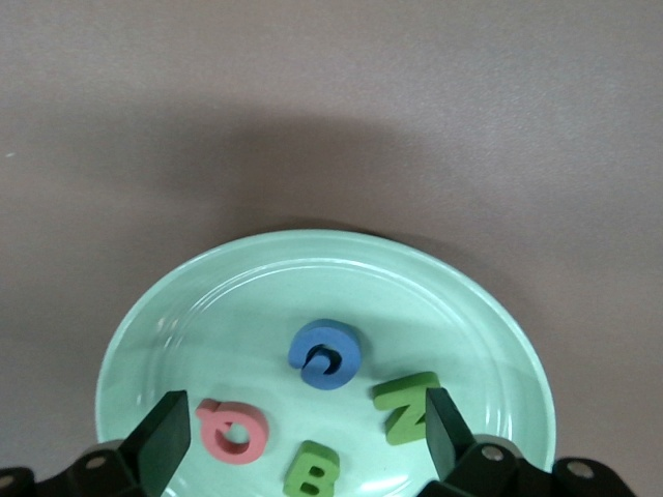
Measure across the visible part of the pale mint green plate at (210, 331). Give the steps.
Actual size ≈ 17.7 cm
Opposite edges: (103, 363), (539, 363)
Size in the image = 539 − 103 = 436 px
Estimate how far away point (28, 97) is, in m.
0.166
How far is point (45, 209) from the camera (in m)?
0.179
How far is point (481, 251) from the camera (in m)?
0.170
